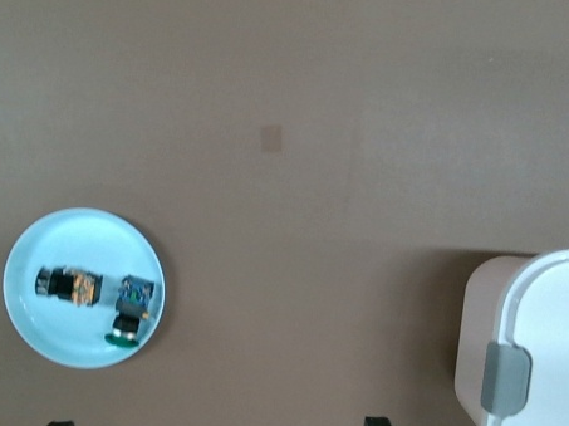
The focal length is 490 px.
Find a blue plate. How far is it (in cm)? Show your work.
Location: (94, 241)
Edges: (4, 288), (163, 288)
Size in pixels = 163 - 4 = 159 px
Actual size: about 18.4 cm
Depth = focal length * actual size / size in pixels = 490 * 18.4 / 159 = 56.7 cm
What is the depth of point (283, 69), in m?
0.547
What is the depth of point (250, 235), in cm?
56.8
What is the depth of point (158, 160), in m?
0.558
